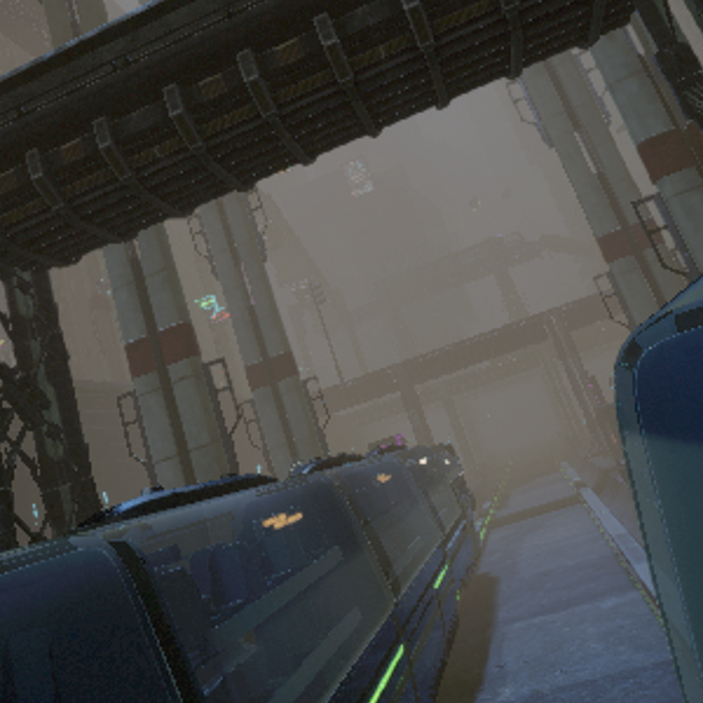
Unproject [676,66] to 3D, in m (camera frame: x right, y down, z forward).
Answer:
(5.44, -4.88, 12.65)

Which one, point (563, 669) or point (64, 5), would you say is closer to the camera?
point (563, 669)

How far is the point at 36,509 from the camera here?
3374cm

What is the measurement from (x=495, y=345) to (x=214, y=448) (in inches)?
1805

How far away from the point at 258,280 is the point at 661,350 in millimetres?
28355

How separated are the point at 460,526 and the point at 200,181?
18.8m

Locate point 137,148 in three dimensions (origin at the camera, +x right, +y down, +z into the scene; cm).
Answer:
(-360, -340, 1188)

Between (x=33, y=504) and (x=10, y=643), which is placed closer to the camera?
(x=10, y=643)

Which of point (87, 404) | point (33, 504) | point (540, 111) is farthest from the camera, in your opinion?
point (87, 404)

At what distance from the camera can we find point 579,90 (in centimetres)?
3054

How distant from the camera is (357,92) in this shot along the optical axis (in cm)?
1159

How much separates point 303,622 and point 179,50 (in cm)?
1077

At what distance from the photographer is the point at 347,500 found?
17.0 metres

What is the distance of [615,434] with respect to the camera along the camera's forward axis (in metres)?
53.6

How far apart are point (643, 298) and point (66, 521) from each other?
23137 millimetres

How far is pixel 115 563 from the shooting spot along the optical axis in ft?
23.5

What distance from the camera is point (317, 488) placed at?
1530 centimetres

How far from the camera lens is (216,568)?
10.4 meters

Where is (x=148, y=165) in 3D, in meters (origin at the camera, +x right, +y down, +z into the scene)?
(-3.45, -3.18, 12.11)

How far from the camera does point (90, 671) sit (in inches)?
280

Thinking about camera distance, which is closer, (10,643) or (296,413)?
(10,643)

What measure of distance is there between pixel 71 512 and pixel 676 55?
13.3 meters

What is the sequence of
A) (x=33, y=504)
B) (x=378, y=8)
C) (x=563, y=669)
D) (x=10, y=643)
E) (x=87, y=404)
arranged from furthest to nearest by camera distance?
(x=87, y=404), (x=33, y=504), (x=563, y=669), (x=378, y=8), (x=10, y=643)
